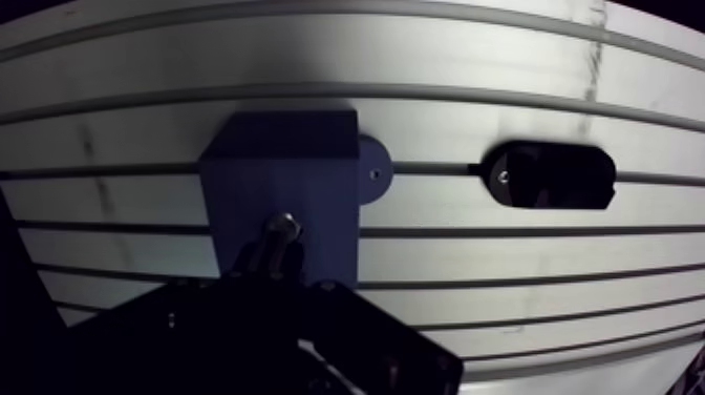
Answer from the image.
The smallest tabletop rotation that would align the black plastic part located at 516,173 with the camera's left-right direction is 3°.
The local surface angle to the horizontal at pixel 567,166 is 48°.
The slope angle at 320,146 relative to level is 90°.
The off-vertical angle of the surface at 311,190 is 89°.
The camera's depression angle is 60°.
